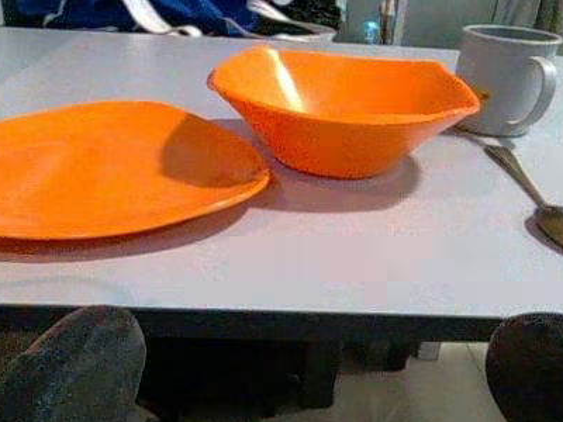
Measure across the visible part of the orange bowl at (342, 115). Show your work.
Real span ~ 13.0 cm
Edge pixels: (233, 106), (452, 125)
Span in the image = sqrt((452 - 233)**2 + (125 - 106)**2) = 220 px
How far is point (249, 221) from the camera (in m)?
0.32
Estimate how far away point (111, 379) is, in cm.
8.6
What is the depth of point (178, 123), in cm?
42.5
